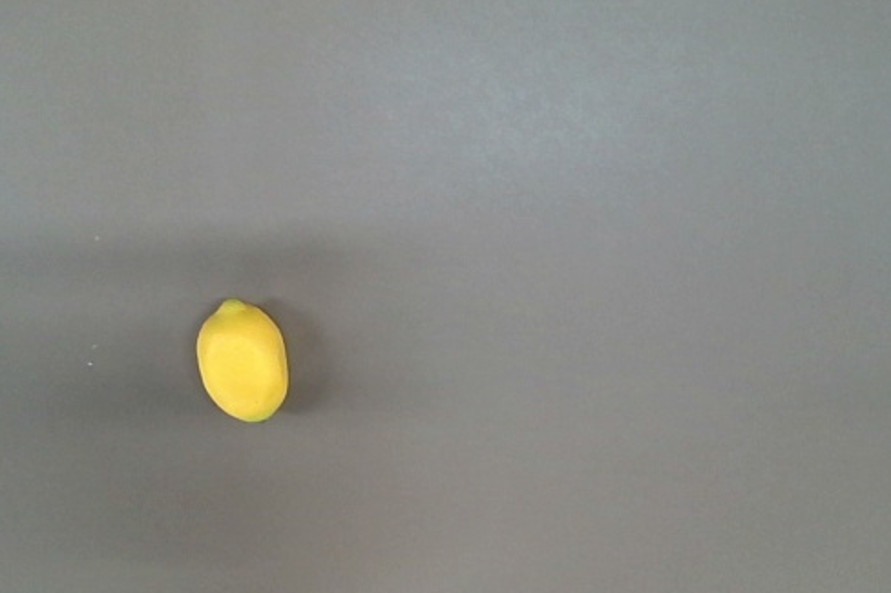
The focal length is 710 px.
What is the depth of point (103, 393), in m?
0.555
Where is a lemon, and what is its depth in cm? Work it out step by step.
Pixel: (240, 343)
Endpoints: (242, 303), (242, 420)
Apparent span = 420 - 303 = 117 px
Real span: about 8.4 cm
Depth = focal length * real span / apparent span = 710 * 8.4 / 117 = 51.0 cm
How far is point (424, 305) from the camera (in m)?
0.538
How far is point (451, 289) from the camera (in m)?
0.534
